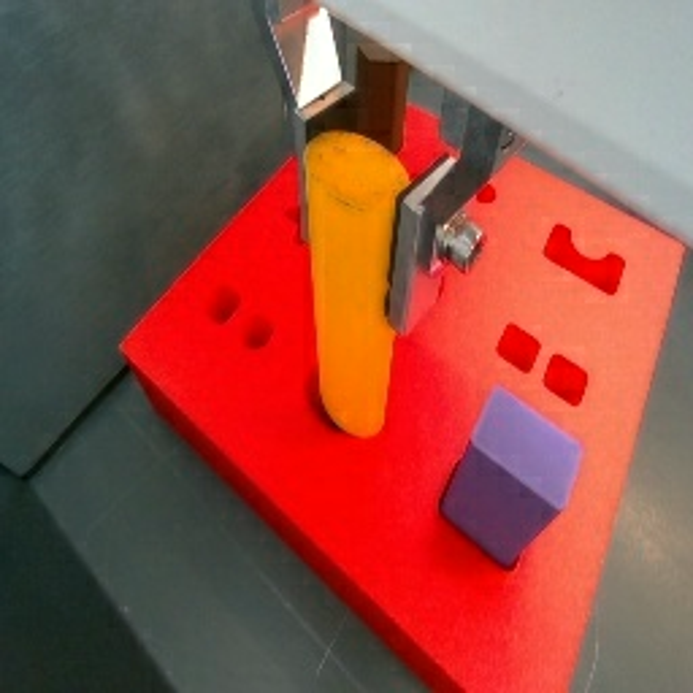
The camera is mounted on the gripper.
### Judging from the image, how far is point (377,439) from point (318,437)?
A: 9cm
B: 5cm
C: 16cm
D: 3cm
D

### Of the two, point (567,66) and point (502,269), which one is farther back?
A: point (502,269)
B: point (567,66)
A

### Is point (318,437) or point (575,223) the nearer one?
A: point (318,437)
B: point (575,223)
A

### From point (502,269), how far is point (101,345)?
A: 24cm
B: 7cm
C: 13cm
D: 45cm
A

